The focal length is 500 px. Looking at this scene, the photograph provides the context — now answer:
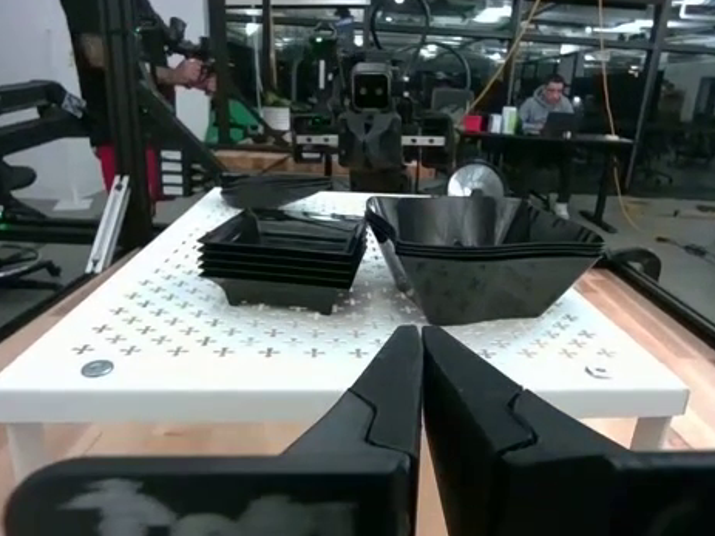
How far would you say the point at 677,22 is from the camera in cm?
402.1

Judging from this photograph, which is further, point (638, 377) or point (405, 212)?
point (405, 212)

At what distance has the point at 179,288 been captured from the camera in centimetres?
23.3

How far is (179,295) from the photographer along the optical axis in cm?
22.5

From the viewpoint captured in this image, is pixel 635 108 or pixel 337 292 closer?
pixel 337 292

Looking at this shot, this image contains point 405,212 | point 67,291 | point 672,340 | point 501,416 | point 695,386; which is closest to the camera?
point 501,416

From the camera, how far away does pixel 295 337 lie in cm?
19.3

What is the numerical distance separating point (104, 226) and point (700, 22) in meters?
4.987

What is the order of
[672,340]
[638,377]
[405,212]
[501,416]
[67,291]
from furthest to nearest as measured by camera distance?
[67,291], [672,340], [405,212], [638,377], [501,416]

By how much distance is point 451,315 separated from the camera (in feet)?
0.669

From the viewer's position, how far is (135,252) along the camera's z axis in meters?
0.738

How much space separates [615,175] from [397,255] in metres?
4.835

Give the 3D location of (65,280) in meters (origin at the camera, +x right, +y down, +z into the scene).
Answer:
(-1.429, 0.060, 2.541)

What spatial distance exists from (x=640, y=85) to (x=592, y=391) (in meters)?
4.939

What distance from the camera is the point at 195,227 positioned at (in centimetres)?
32.5

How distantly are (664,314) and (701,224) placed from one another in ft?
14.534

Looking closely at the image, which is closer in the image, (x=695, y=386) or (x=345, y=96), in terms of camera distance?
(x=695, y=386)

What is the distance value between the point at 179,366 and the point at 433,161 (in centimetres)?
46.5

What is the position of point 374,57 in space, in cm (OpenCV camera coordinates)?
(2.0, -24.4, 58.5)

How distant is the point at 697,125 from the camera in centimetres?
420.5

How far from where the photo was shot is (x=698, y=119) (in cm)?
419.1

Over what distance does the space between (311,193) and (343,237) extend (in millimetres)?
146

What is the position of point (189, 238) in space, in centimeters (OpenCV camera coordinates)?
(-9.9, -1.7, 30.3)
